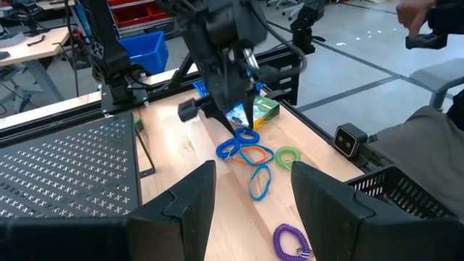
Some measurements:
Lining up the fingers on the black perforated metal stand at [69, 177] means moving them 20.4 cm left and 8.8 cm down.
